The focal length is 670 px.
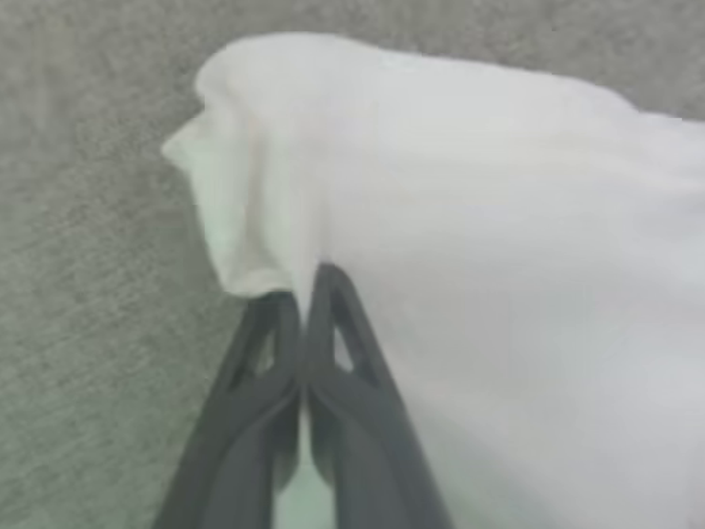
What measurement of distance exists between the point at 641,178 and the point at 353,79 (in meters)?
0.053

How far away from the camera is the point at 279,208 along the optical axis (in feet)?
0.349

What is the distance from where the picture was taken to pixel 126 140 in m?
0.111

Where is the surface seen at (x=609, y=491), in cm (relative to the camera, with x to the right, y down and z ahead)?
(4.2, 3.7, 11.1)

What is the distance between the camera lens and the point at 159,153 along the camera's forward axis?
111mm

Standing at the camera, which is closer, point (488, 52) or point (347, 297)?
point (347, 297)

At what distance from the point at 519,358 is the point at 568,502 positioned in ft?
0.080

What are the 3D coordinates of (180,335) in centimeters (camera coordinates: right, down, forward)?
(-2.9, 1.2, 11.0)

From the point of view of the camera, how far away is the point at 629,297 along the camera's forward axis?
0.375ft

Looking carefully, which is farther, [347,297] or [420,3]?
[420,3]

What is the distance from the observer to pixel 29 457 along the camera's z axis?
107 mm

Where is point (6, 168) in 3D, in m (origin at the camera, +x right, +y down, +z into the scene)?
(-0.059, -0.016, 0.109)

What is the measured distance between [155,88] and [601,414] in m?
0.093

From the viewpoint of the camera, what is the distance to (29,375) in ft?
0.353

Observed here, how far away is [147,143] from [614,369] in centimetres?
8.8

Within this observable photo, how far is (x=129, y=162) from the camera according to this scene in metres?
0.111

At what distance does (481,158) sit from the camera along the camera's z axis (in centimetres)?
11.4

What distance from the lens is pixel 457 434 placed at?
110mm

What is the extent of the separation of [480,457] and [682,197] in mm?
57

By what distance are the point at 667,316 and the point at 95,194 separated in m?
0.099
